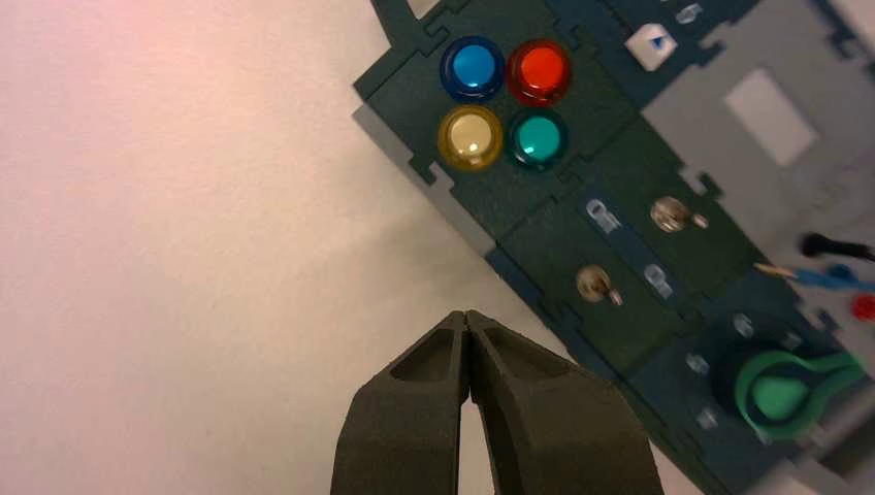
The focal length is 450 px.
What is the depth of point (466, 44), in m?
0.213
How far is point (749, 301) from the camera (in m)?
0.234
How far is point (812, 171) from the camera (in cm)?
22.9
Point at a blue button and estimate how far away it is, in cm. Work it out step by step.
Pixel: (475, 61)
Endpoints: (474, 44), (474, 87)
Size in pixels = 87 - 44 = 43 px
Real size ~ 2.0 cm
Distance from the camera = focal length * real size / size in pixels = 450 * 2.0 / 43 = 20.9 cm
